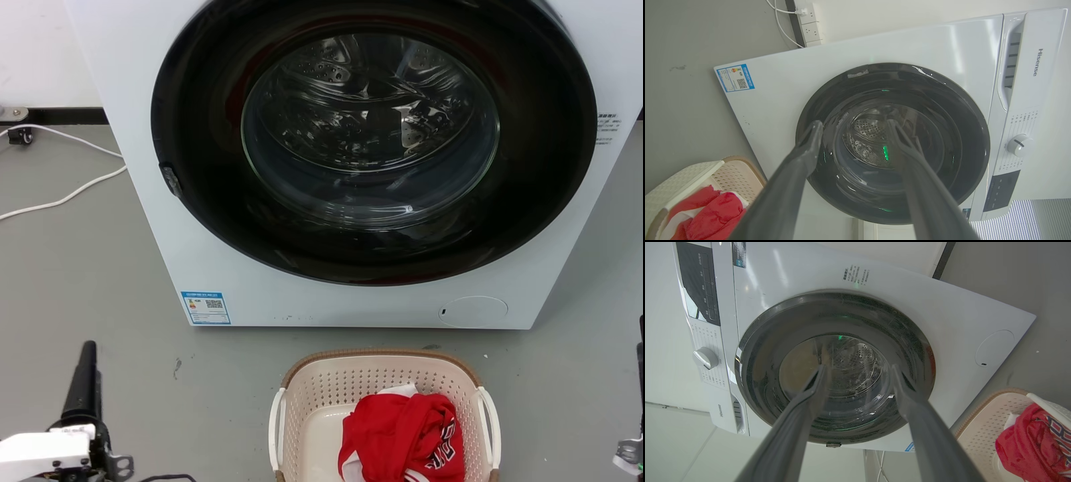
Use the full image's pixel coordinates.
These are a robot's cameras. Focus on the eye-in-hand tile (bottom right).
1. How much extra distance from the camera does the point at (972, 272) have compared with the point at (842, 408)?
around 0.125m
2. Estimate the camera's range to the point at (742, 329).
around 0.376m
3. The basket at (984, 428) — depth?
around 0.415m
